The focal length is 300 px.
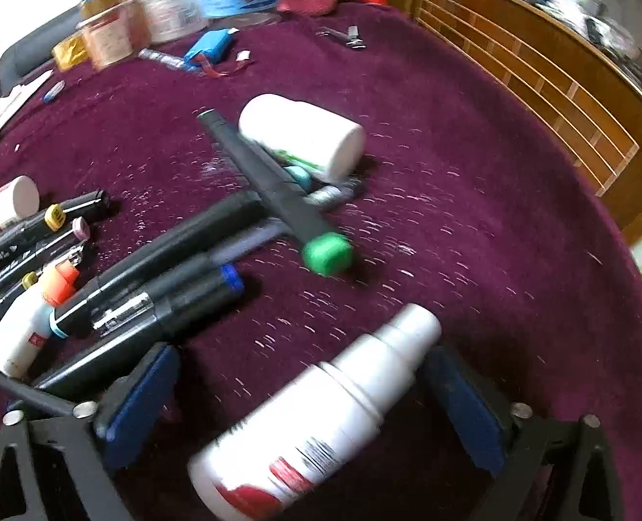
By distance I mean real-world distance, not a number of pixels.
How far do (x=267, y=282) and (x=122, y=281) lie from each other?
65mm

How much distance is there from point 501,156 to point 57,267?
0.256 meters

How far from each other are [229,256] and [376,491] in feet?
0.379

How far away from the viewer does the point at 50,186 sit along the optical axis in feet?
0.510

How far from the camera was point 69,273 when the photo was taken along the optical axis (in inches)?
4.32

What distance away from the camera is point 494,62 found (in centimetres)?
62.4

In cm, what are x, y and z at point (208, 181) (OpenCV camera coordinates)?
(-6.3, -4.4, 15.5)

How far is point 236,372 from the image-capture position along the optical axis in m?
0.109

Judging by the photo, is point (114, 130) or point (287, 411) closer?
point (287, 411)

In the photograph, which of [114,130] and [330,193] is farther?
[114,130]

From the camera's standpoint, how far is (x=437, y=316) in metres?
0.124

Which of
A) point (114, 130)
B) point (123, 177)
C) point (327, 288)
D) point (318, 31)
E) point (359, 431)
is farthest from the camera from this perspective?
point (318, 31)

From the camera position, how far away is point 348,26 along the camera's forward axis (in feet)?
0.870

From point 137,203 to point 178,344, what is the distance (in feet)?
0.294

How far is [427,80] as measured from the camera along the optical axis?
7.59 inches

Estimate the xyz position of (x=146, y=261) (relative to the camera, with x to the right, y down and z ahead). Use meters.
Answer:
(-0.075, 0.001, 0.114)

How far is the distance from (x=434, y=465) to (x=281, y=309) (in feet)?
0.305

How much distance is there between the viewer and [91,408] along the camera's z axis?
5.8 cm

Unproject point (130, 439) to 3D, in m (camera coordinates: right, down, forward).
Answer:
(-0.053, 0.051, 0.060)

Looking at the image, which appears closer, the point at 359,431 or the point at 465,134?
the point at 359,431

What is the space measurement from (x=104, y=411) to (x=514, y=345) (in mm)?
163

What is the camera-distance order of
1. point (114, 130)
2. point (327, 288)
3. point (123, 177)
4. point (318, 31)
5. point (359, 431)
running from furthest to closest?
point (318, 31)
point (114, 130)
point (123, 177)
point (327, 288)
point (359, 431)

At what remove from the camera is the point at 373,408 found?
81mm
